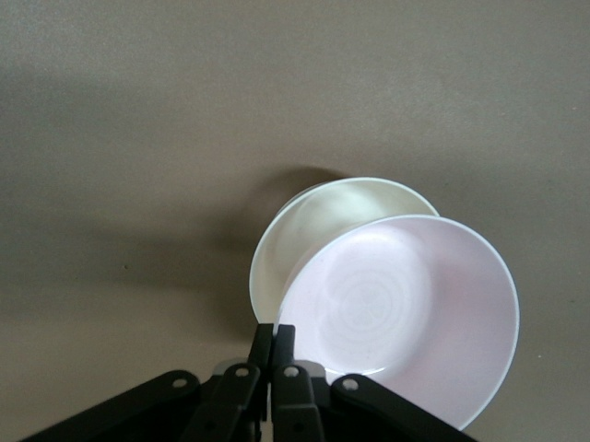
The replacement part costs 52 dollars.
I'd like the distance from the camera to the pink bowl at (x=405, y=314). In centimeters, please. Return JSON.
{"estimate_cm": 18.1}
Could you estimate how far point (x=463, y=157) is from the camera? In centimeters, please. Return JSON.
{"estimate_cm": 23.4}
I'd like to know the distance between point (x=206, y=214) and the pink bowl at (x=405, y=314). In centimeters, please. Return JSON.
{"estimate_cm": 12.8}
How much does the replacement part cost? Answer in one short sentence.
The replacement part costs 52 dollars.
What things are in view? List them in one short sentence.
A pale pink bowl, a cream bowl and a black gripper are in view.
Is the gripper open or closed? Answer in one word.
Closed
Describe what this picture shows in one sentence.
A pale pink bowl overlaps a cream bowl on a plain brownish-grey surface, with a black gripper at the bottom of the view.
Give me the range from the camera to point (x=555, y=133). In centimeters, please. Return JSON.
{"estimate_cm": 23.9}
